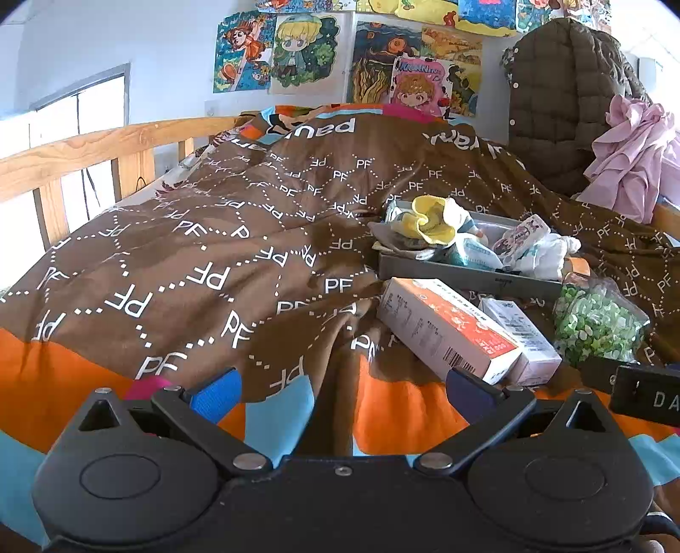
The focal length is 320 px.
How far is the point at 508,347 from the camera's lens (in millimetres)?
248

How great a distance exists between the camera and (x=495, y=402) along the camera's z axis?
0.309ft

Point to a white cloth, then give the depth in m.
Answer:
(548,251), 0.365 m

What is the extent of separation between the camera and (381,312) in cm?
31.4

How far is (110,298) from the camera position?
0.197 metres

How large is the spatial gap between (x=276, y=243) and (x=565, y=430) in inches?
12.71

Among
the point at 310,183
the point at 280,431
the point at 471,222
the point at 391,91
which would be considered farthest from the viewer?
the point at 391,91

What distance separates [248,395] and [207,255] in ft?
0.447

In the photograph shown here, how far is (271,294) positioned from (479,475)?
0.902 feet

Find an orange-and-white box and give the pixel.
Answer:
[446,330]

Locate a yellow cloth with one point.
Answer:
(429,221)

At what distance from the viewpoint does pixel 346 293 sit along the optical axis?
35.4 cm

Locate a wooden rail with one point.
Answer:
(85, 153)

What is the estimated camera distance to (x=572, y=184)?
693 millimetres

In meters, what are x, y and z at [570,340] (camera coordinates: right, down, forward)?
(0.253, 0.054, 0.287)

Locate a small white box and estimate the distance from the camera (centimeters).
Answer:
(521, 332), 29.5 centimeters

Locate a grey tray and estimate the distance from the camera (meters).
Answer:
[425,266], 0.390 meters

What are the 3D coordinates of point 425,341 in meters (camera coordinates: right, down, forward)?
(0.071, 0.042, 0.271)

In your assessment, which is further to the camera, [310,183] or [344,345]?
[310,183]

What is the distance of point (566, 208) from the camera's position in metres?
0.575

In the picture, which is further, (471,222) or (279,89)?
(279,89)

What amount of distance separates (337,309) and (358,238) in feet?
0.736

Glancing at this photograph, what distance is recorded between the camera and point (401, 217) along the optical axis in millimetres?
382
